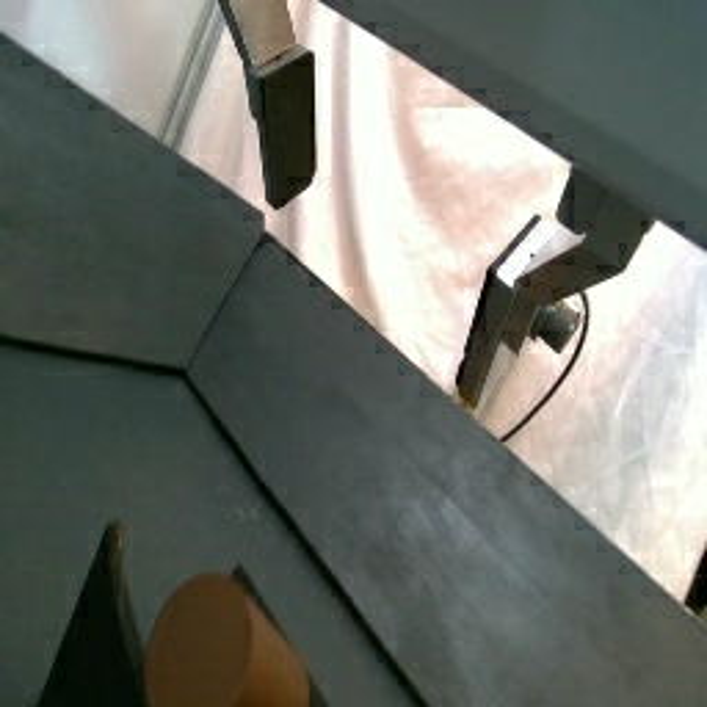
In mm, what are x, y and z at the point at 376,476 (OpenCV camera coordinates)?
(31, 88, 425)

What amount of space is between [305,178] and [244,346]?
1.294 feet

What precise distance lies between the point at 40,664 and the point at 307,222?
60.2 cm

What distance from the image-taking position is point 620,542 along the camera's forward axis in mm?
405

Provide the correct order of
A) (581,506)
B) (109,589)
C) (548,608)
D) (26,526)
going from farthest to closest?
1. (581,506)
2. (548,608)
3. (26,526)
4. (109,589)

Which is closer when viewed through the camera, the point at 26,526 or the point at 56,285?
the point at 26,526

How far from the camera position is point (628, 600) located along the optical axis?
36.2cm

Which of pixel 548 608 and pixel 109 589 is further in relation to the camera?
pixel 548 608

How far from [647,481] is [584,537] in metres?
0.076

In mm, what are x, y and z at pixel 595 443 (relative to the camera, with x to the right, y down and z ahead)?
(266, 69, 456)

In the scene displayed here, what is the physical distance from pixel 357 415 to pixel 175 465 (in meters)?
0.186

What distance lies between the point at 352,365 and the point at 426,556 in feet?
0.611

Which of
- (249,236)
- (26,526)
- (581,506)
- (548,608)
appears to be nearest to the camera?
(26,526)

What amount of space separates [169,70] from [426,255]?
2.128ft

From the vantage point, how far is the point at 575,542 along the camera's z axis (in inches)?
15.32

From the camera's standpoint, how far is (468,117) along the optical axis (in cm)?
64.7

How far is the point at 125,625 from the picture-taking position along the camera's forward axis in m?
0.167

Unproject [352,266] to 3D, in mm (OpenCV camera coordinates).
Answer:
(11, -107, 684)

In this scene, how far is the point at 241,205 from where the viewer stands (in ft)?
2.023

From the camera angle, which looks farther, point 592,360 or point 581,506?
point 592,360

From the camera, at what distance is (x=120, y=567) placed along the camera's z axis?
177 millimetres

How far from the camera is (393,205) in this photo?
67.8cm

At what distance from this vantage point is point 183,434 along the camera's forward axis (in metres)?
0.420
